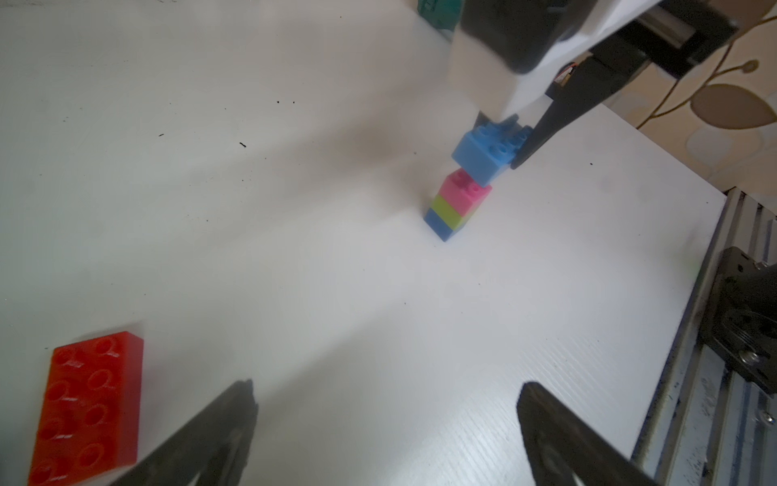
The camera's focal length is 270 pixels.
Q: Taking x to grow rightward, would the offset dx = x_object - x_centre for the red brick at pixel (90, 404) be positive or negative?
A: Negative
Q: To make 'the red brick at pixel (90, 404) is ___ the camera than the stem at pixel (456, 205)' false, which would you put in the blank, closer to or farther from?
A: Farther from
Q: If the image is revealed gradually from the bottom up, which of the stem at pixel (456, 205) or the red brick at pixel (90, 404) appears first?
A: The red brick
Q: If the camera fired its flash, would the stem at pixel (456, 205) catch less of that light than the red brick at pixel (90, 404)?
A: Yes
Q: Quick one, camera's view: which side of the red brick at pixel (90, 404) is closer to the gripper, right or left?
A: Right
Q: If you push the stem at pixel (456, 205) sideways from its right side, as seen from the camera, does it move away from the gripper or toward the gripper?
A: Toward the gripper
